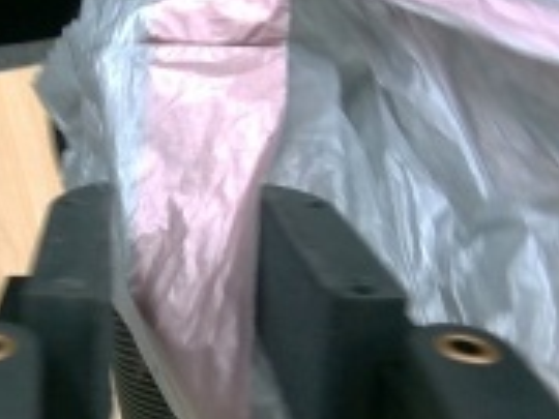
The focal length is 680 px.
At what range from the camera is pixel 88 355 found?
0.241ft

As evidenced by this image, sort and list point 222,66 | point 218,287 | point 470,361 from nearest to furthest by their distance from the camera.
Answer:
point 470,361, point 218,287, point 222,66

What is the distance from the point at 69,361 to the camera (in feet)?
0.238

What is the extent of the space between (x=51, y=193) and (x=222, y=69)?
404 mm

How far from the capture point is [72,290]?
0.247 feet

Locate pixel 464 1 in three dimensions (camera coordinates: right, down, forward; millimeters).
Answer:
(39, -46, 160)

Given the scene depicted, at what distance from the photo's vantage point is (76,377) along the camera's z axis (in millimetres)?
73

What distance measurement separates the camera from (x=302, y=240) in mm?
89

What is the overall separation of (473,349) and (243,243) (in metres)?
0.039

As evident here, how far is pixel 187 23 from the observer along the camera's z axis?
131mm

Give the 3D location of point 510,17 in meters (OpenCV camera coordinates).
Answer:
(0.049, -0.042, 0.161)

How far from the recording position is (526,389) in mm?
71

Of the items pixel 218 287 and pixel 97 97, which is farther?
pixel 97 97

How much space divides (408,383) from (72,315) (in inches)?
1.43

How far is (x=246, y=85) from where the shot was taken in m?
0.123

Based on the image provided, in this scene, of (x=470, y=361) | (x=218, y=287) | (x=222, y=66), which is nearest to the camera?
(x=470, y=361)

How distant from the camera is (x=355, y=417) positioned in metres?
0.081

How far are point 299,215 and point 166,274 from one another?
2.3 centimetres

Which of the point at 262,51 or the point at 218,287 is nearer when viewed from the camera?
the point at 218,287

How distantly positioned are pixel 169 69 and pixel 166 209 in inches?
1.23

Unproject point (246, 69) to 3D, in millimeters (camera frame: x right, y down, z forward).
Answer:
(-6, -26, 125)
